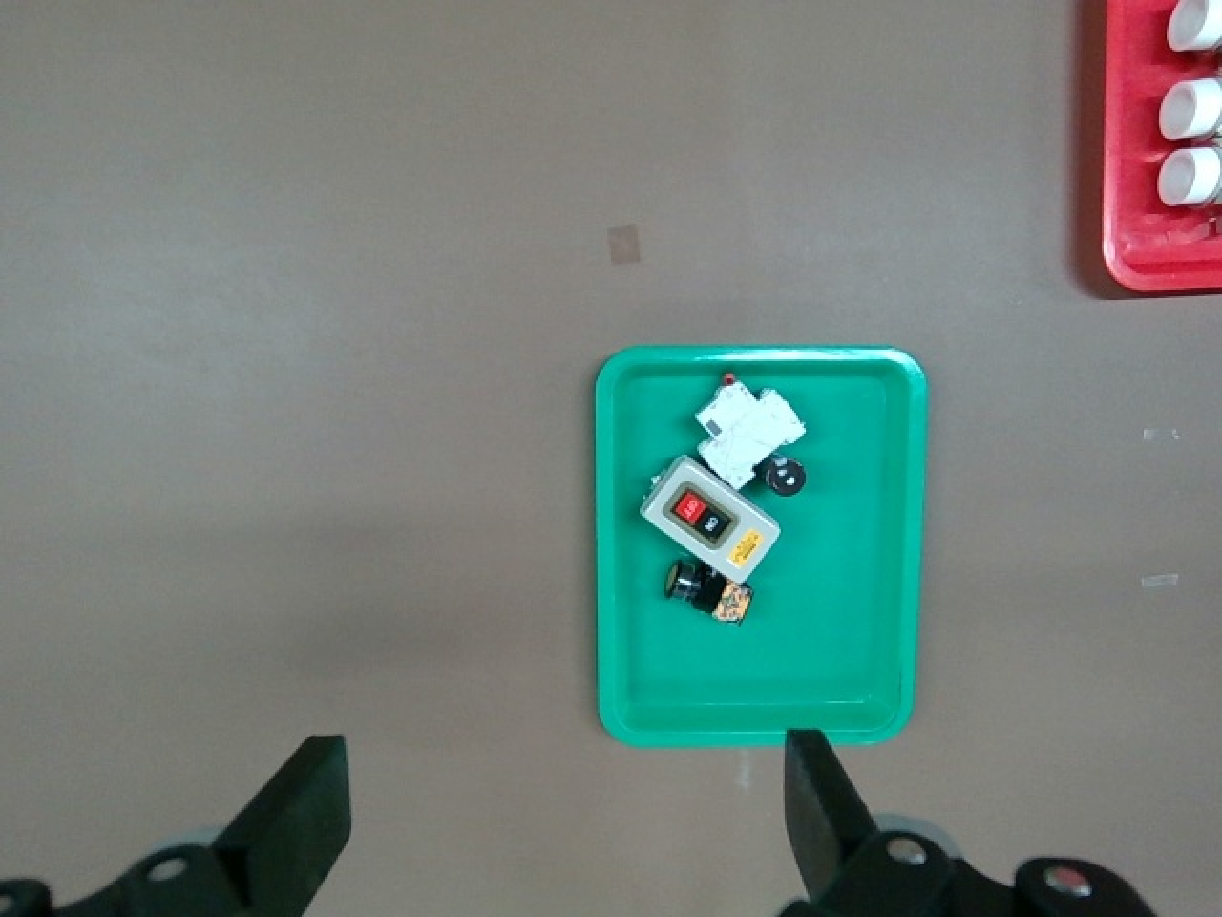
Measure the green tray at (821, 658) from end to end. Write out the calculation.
Actual span ≈ 33.0 cm
Edges: (760, 346), (760, 744)
Apparent span = 744 − 346 = 398 px
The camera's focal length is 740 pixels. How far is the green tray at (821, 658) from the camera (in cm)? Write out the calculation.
Depth = focal length × actual span ÷ apparent span = 740 × 33.0 ÷ 398 = 61.4 cm
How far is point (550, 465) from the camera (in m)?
0.616
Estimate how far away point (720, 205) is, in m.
0.590
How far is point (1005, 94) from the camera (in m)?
0.582
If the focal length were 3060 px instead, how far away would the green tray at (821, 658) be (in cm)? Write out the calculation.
Depth = focal length × actual span ÷ apparent span = 3060 × 33.0 ÷ 398 = 253.7 cm
